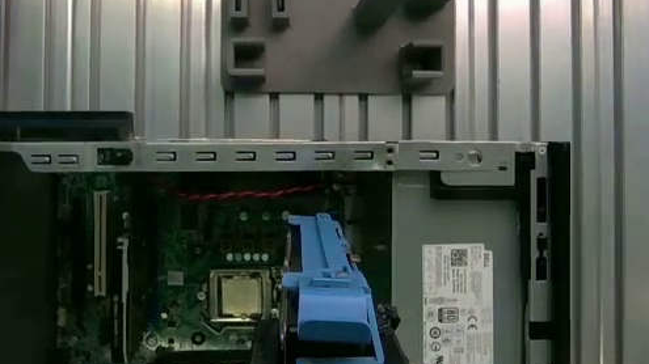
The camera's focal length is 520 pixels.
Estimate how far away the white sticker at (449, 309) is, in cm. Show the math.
Actual size ≈ 4.3 cm
Endpoints: (422, 309), (493, 309)
Apparent size = 493 − 422 = 71 px
Depth = focal length × actual size ÷ apparent size = 520 × 4.3 ÷ 71 = 31.5 cm
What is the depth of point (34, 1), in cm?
45.0
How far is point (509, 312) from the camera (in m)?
0.31
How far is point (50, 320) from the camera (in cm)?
42.1
